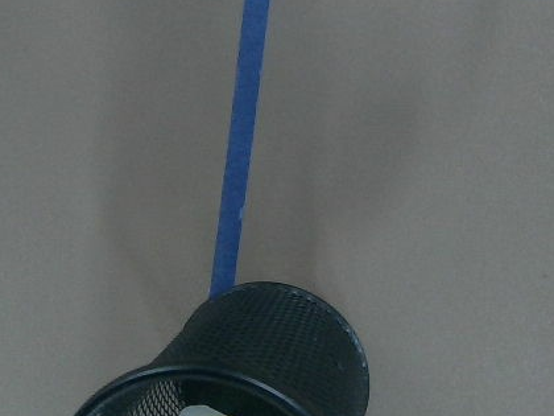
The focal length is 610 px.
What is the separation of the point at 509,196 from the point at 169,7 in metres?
0.151

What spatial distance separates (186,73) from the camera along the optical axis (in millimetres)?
245

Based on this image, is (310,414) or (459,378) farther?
(459,378)

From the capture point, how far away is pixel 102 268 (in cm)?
26.3

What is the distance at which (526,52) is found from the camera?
0.223 metres

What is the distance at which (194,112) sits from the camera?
0.247 metres

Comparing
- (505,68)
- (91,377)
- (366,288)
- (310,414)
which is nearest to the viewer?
(310,414)

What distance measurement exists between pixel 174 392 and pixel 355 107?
0.442 ft

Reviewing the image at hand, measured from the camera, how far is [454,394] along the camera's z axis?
0.803 ft

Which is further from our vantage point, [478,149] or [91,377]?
[91,377]

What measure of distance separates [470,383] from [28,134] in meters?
0.209

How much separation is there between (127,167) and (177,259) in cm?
4.4

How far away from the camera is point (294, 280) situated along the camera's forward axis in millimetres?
249

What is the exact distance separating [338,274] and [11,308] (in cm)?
14.8

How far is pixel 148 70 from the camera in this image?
24.7 centimetres

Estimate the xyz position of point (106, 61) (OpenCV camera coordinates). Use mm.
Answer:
(-70, -60, 250)

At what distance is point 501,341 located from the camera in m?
0.239

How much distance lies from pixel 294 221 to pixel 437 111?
6.9 cm

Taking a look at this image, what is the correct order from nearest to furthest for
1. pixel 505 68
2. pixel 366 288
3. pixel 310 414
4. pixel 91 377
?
pixel 310 414, pixel 505 68, pixel 366 288, pixel 91 377

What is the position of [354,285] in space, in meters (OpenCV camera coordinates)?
(0.031, 0.031, 0.246)

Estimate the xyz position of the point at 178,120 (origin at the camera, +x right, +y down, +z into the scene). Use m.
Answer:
(-0.040, -0.036, 0.248)

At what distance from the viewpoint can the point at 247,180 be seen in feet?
0.810

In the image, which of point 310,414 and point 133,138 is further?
point 133,138
